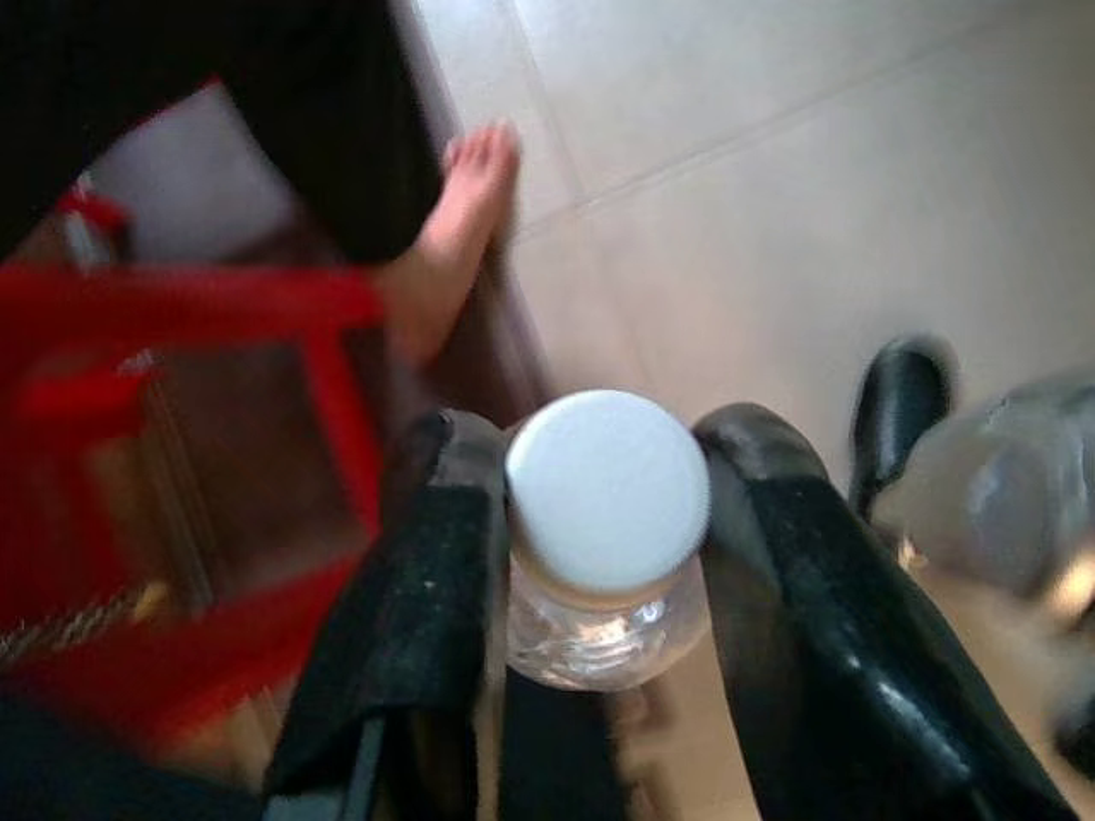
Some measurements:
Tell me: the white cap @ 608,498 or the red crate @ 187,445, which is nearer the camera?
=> the white cap
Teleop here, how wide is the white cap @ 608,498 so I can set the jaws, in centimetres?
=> approx. 2.5 centimetres
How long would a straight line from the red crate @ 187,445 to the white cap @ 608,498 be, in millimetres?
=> approx. 854 millimetres
